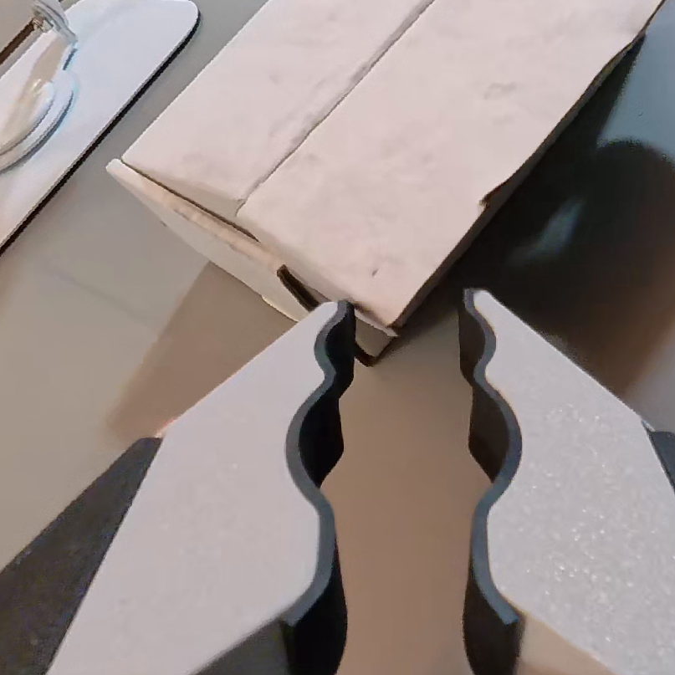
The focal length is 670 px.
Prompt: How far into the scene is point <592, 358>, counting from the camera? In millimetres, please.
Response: ~176 mm

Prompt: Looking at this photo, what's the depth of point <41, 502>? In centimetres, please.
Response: ~25.8 cm

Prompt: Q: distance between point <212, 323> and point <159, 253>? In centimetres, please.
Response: ~6.0 cm

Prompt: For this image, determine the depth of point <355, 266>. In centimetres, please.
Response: ~14.3 cm

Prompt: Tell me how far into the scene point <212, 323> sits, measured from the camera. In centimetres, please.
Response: ~26.3 cm

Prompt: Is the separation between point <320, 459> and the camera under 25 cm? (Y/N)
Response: Y

